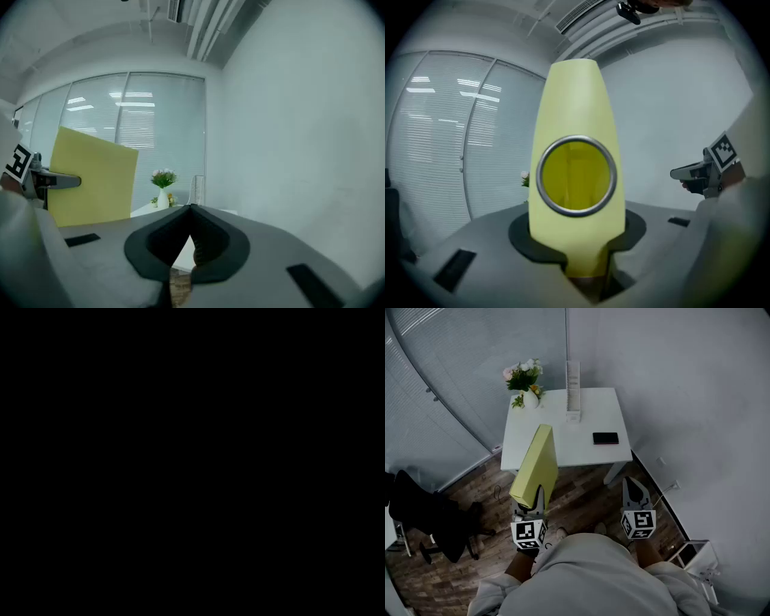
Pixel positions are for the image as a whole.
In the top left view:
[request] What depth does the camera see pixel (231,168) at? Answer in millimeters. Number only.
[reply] 1219
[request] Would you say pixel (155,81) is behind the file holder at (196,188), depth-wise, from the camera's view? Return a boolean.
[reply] True
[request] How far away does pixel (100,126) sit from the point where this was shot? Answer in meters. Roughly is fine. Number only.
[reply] 1.02
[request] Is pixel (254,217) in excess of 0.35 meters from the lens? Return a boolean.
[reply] True
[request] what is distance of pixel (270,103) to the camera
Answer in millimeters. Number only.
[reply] 649
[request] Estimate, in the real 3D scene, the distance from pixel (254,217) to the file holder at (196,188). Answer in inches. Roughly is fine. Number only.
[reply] 23
